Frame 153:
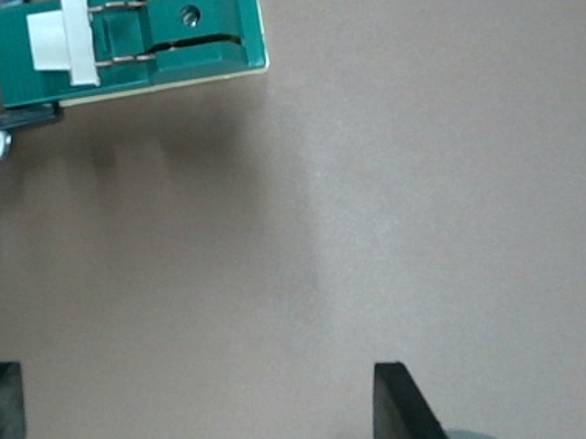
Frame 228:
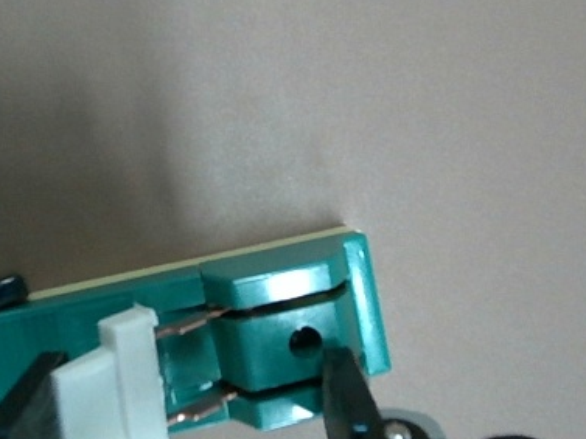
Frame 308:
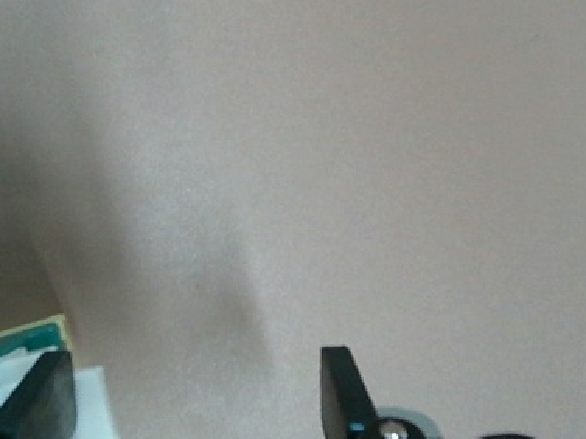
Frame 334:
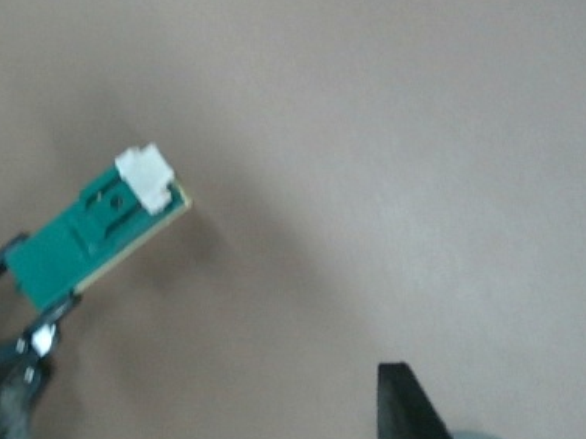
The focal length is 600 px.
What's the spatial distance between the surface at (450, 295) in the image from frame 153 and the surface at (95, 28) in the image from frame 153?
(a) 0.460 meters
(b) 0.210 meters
(b) 0.210 meters
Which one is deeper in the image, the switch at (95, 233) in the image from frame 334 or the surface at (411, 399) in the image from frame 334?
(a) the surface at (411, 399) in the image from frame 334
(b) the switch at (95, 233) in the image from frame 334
(b) the switch at (95, 233) in the image from frame 334
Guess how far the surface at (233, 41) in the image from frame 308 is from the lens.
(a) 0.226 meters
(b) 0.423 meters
(a) 0.226 meters
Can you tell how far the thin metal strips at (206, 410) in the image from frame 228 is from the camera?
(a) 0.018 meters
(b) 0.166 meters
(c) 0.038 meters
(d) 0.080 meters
(b) 0.166 meters
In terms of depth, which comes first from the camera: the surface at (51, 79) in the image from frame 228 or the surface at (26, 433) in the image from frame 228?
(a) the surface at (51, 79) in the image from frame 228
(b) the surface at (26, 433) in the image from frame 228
(b) the surface at (26, 433) in the image from frame 228
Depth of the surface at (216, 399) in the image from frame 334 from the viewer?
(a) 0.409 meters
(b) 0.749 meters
(a) 0.409 meters
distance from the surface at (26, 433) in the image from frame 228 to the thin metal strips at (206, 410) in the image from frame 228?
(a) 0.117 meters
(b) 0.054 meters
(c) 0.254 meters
(b) 0.054 meters
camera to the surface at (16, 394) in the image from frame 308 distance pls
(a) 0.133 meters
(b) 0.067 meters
(a) 0.133 meters
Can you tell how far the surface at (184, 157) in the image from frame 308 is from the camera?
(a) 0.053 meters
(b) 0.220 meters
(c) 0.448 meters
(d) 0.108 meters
(b) 0.220 meters
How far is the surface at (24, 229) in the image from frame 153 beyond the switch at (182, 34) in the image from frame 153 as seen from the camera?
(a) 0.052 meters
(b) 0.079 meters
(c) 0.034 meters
(a) 0.052 meters
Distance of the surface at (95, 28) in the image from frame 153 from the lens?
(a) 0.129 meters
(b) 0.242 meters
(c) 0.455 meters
(b) 0.242 meters
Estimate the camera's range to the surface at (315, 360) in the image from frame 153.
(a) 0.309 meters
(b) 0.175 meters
(a) 0.309 meters
